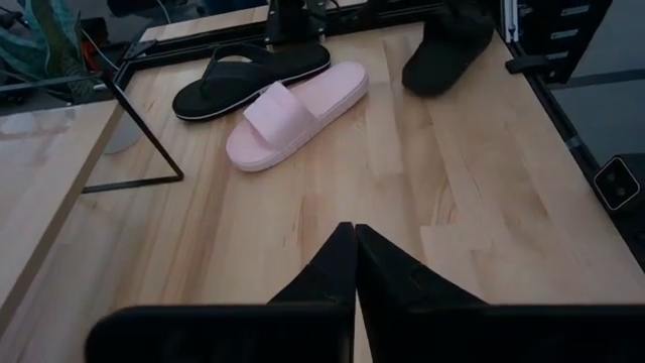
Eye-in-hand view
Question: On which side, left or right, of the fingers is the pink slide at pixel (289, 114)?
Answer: Left.

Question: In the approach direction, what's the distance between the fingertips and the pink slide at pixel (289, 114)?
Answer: 35.9 cm.

